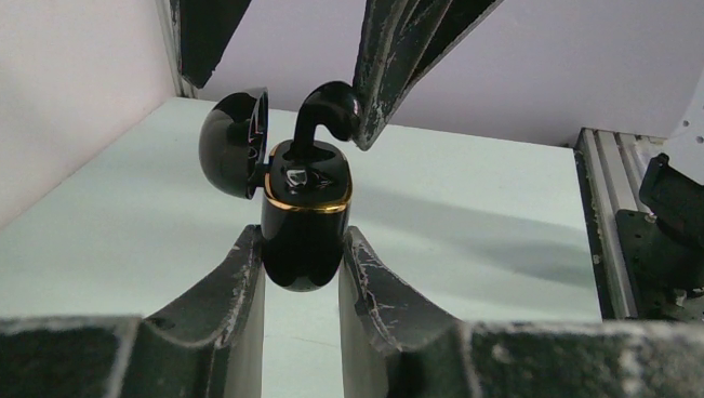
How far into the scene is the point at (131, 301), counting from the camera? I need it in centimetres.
Approx. 48.4 centimetres.
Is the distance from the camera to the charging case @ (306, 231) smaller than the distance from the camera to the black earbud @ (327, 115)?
Yes.
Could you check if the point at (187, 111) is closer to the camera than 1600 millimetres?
Yes.
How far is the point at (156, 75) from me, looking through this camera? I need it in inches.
Approx. 32.6 inches.
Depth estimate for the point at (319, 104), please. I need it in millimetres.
Approx. 135 millimetres.
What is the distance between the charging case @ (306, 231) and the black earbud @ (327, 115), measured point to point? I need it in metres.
Approx. 0.040 metres.
